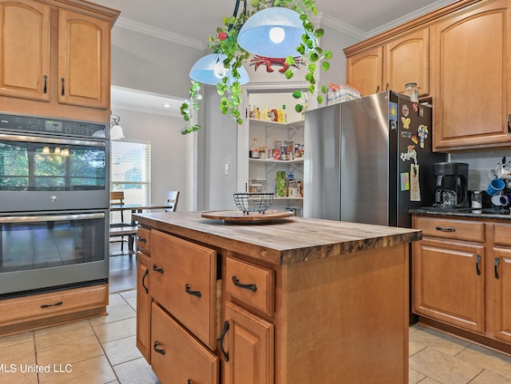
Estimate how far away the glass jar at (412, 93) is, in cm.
273.8
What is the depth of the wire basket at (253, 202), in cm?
156.9
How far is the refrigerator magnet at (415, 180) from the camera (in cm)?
257.0
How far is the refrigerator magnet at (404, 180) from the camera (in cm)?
249.8
